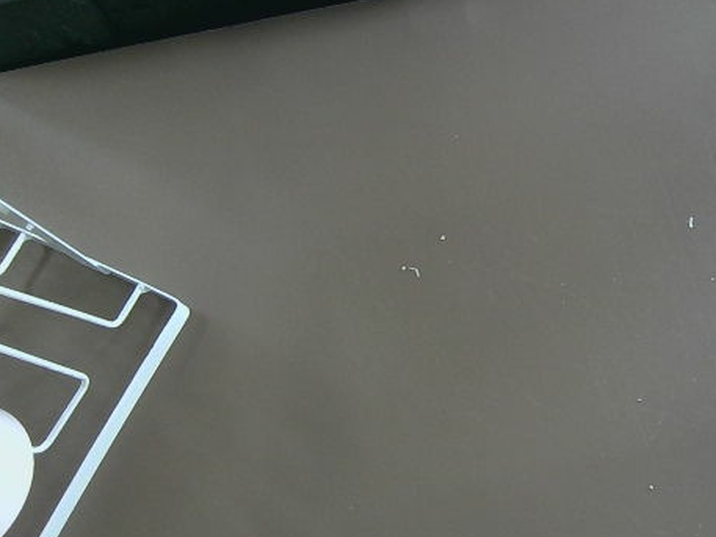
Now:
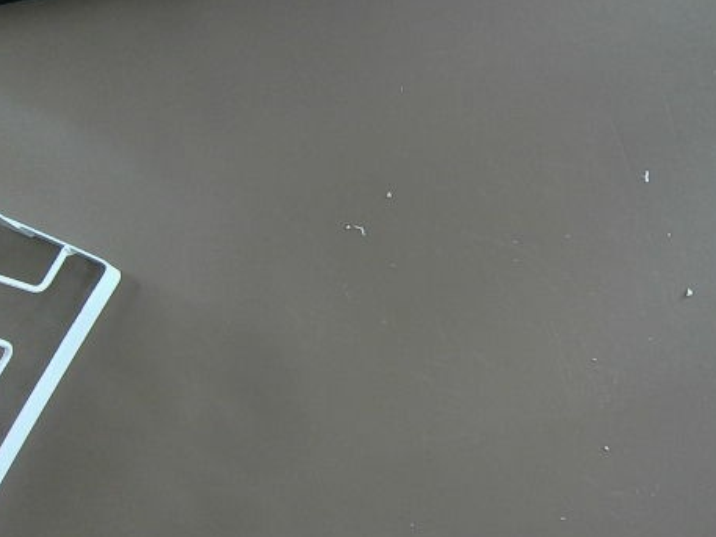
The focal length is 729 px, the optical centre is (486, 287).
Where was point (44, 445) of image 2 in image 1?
[116, 472]
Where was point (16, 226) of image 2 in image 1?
[94, 264]
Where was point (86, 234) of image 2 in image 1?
[157, 272]
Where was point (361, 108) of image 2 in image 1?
[416, 155]
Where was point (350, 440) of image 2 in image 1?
[403, 474]
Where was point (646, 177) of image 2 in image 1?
[690, 223]
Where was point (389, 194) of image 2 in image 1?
[443, 237]
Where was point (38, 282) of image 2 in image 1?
[113, 318]
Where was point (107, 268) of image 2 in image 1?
[178, 305]
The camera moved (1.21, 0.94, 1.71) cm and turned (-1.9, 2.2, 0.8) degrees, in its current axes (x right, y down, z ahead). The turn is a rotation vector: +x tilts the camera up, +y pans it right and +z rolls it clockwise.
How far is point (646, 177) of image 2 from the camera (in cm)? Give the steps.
In image 1: (690, 223)
Lens distortion: small
Corrected for the turn = (690, 223) rotated by (1.9, -2.2, -0.8) degrees = (660, 197)
Shift in y = 197 - 177 = 20 px
Pixels from centre = 197 - 287 = -90 px
Depth = (focal length × move down - pixels from centre × move ahead) / shift = (729 × 0.94 - (-90) × 1.71) / 20 = (685.26 - (-153.9)) / 20 = 839.16 / 20 = 42.0 cm
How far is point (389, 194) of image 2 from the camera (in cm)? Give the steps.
In image 1: (443, 237)
Lens distortion: small
Corrected for the turn = (443, 237) rotated by (1.9, -2.2, -0.8) degrees = (414, 213)
Shift in x = 414 - 389 = 25 px
Pixels from centre = 414 - 486 = -72 px
Depth = (focal length × move right - pixels from centre × move ahead) / shift = (729 × 1.21 - (-72) × 1.71) / 25 = (882.09 - (-123.12)) / 25 = 1005.21 / 25 = 40.2 cm
